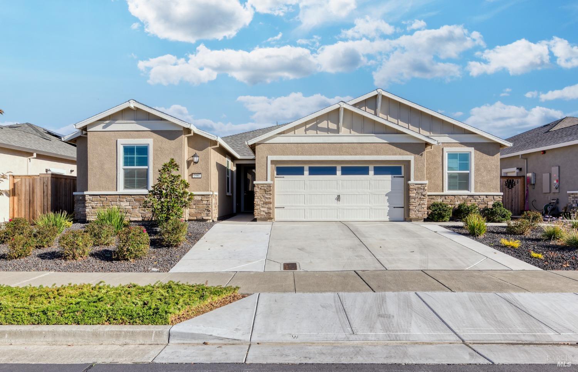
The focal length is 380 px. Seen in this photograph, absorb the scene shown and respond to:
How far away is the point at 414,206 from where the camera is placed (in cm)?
1407

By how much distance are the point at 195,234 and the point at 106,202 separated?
14.7 feet

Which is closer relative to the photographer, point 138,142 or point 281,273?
point 281,273

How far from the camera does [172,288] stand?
622 cm

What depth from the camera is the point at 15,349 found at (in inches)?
175

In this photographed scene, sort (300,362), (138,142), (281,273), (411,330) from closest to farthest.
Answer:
1. (300,362)
2. (411,330)
3. (281,273)
4. (138,142)

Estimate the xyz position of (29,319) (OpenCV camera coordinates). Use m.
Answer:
(-3.28, 1.70, 4.80)

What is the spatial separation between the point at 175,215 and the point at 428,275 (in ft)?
23.6

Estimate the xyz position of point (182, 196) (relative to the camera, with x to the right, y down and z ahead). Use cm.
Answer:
(-318, 33, 1138)

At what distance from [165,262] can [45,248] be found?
3410mm

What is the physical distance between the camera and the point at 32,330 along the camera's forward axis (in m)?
4.64

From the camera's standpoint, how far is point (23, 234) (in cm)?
952

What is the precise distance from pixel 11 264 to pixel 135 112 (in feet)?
22.4

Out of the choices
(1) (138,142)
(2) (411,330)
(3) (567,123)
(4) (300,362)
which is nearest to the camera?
(4) (300,362)

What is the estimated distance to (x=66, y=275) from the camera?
7477 millimetres

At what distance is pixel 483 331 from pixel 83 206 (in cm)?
1360

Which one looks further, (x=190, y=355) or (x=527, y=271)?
(x=527, y=271)

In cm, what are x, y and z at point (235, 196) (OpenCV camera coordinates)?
(-265, 52, 1873)

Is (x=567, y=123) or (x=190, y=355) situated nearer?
(x=190, y=355)

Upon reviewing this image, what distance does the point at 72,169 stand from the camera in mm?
19906

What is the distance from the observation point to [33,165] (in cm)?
1653

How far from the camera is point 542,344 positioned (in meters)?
4.58

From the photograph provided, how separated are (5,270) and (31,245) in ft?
3.42
